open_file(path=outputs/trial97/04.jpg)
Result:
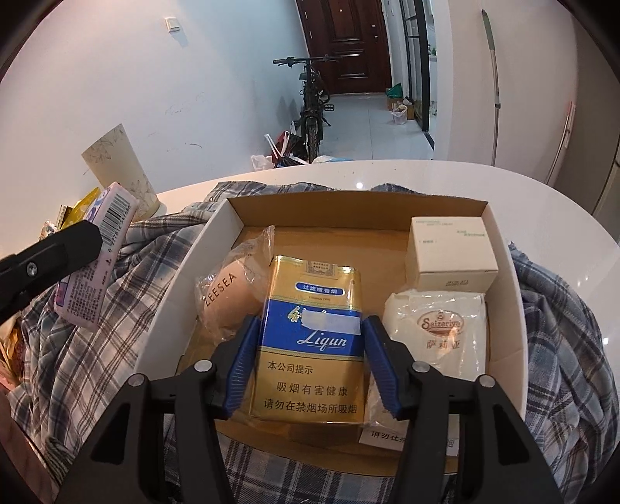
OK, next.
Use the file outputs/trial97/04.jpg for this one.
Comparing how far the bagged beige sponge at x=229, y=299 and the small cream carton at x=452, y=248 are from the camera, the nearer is the small cream carton.
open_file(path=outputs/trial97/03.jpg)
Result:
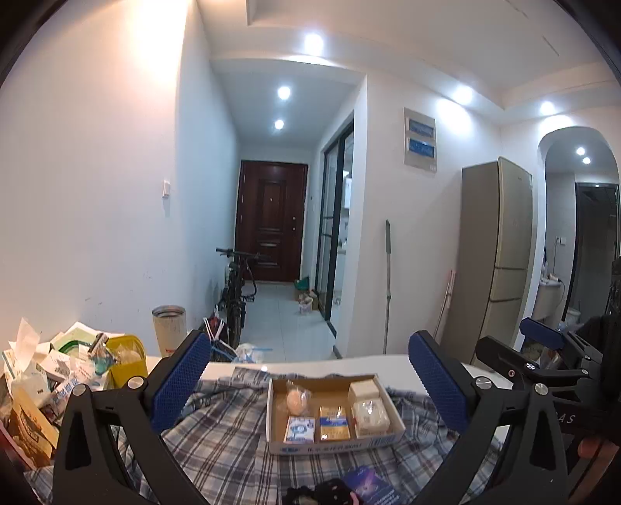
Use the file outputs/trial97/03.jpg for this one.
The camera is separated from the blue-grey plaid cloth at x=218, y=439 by 31.2cm.
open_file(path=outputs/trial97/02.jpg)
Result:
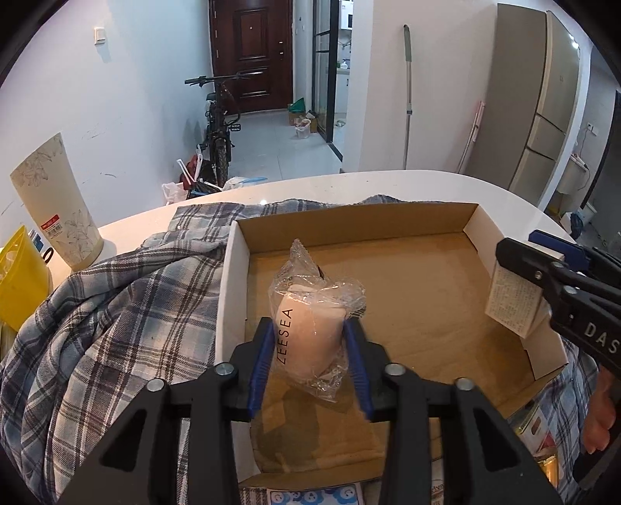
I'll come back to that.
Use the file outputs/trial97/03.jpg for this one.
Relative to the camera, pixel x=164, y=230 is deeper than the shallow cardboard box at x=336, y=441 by 87.9cm.
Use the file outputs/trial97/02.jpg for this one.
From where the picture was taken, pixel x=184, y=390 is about 6.3cm away.
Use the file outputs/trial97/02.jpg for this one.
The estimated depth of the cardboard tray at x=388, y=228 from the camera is 20.9cm.
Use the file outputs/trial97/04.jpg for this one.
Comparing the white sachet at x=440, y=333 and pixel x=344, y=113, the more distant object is pixel x=344, y=113.
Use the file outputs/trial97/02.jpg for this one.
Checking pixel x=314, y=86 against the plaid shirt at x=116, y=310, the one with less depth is the plaid shirt at x=116, y=310.
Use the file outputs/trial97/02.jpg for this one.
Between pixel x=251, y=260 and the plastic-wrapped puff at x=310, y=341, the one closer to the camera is the plastic-wrapped puff at x=310, y=341.
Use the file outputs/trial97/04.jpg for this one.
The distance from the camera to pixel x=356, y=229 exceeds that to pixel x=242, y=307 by 7.1cm.
